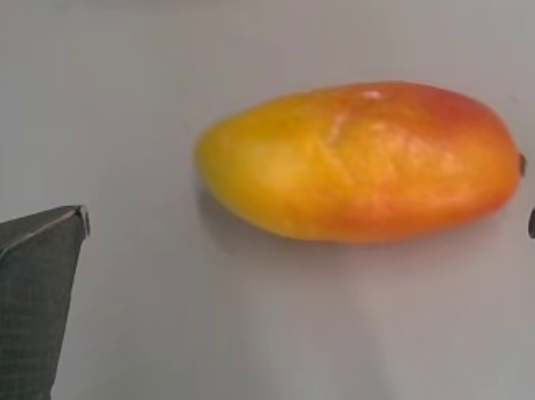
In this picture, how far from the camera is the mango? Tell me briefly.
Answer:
Close to 203 mm.
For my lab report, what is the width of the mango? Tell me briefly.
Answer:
Approximately 52 mm.
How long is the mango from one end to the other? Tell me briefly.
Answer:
close to 105 mm
